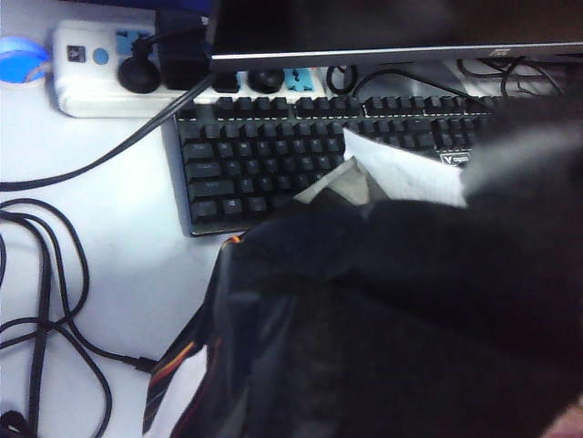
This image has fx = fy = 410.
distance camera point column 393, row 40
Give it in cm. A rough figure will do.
Its depth is about 35 cm.
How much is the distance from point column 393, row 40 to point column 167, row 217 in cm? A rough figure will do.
Straight line: 26 cm.
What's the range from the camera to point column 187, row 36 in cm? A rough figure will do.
I'd say 40 cm.
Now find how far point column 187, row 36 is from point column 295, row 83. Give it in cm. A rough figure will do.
Approximately 12 cm.
